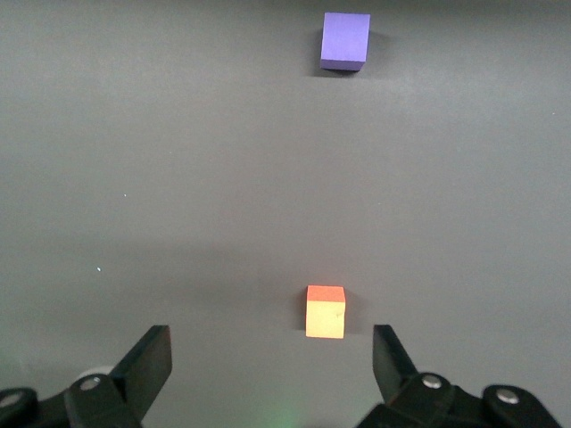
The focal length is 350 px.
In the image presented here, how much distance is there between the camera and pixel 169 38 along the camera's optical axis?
0.54 m

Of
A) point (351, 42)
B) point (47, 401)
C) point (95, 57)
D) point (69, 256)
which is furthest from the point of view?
point (69, 256)

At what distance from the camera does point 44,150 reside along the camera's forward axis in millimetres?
589

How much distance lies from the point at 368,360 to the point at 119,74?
645 mm

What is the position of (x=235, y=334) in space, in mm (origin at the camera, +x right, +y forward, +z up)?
(-96, 628, -218)

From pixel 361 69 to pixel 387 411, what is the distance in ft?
1.71

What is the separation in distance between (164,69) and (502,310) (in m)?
0.68

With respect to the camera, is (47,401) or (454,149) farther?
(454,149)

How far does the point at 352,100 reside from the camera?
20.97 inches

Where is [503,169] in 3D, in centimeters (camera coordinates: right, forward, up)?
(33.6, 53.4, 7.1)

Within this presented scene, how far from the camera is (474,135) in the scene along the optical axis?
1.730 feet

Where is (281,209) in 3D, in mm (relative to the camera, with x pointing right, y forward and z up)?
(-11, 575, 10)

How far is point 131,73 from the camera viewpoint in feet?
1.81

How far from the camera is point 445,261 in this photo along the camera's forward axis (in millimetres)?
569

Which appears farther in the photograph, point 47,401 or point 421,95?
point 421,95

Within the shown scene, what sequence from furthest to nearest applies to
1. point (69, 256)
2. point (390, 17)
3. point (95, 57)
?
point (69, 256) → point (95, 57) → point (390, 17)

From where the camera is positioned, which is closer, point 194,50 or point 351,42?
point 351,42

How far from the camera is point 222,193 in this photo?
57.8 centimetres

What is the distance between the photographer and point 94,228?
61.0 cm

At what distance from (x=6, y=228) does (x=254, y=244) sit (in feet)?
1.50

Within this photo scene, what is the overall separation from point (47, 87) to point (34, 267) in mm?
323

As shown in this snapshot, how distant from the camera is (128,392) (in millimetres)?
115

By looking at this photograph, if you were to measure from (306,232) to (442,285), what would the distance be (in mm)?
245
